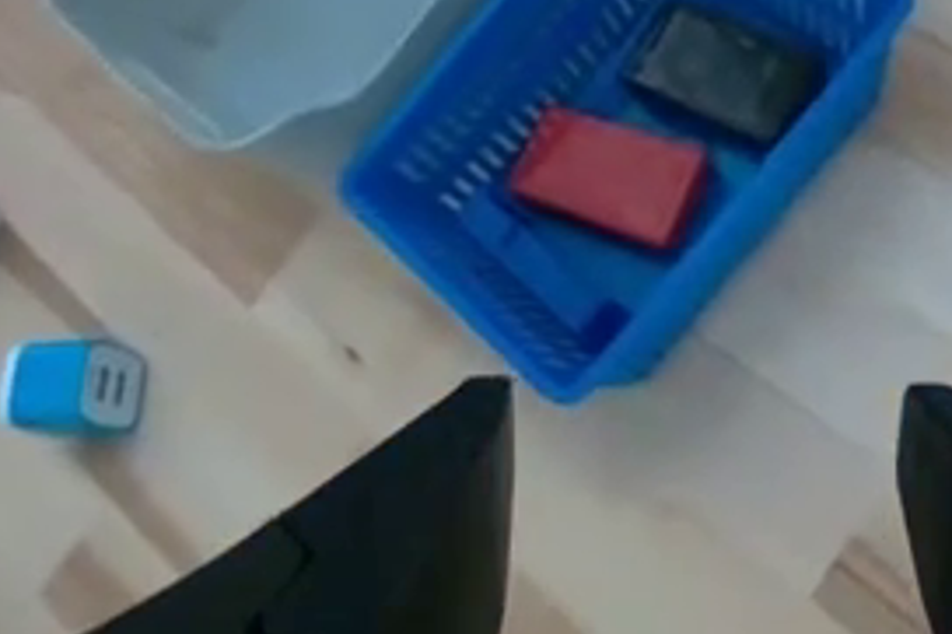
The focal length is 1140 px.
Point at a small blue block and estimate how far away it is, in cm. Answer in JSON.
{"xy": [68, 380], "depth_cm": 40.7}
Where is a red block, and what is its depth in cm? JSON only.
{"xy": [607, 173], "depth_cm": 37.0}
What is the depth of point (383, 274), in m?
0.41
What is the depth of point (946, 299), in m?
0.34
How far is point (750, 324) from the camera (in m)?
0.36
